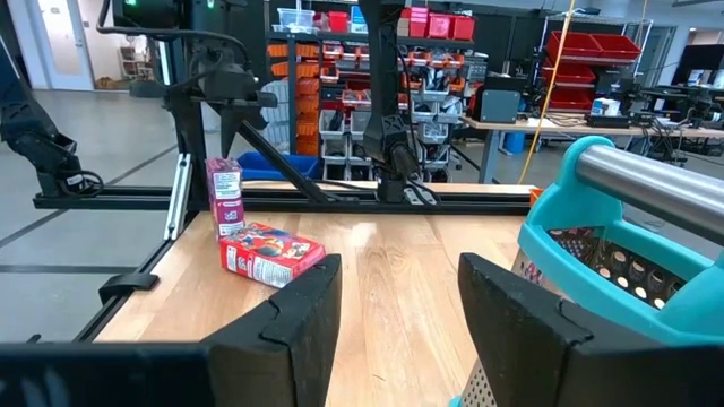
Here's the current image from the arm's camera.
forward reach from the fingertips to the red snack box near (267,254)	0.322 m.
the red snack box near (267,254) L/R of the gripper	Left.
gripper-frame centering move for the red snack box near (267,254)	Left 0.135 m, down 0.169 m.
